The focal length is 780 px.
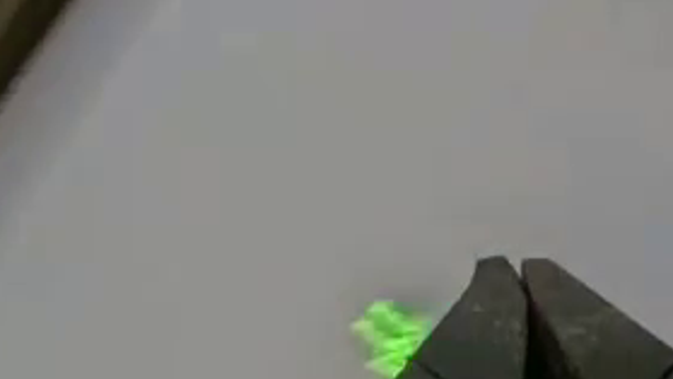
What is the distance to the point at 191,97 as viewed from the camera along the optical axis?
248mm

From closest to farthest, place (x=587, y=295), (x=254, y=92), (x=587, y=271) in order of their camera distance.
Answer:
(x=587, y=295) → (x=587, y=271) → (x=254, y=92)

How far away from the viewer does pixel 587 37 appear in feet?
0.722

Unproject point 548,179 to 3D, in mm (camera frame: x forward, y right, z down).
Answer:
(220, 61, -3)

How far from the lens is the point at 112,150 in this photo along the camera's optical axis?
25.3cm

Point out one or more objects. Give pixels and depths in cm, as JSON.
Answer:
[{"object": "green trinket", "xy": [391, 336], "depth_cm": 22.5}]

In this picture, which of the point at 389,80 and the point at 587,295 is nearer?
the point at 587,295

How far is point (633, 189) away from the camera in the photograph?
21.4 centimetres

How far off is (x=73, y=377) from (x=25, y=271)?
0.037 meters

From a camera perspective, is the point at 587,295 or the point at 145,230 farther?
the point at 145,230

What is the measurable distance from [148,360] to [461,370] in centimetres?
19.0

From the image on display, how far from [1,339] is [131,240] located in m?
0.052

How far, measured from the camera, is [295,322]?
0.235 m

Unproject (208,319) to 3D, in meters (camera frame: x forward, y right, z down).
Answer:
(0.241, -0.038, 0.039)

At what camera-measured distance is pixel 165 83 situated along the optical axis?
0.251m

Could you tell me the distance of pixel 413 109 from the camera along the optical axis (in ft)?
0.758

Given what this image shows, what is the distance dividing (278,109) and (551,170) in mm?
84

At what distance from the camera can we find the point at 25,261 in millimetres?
257
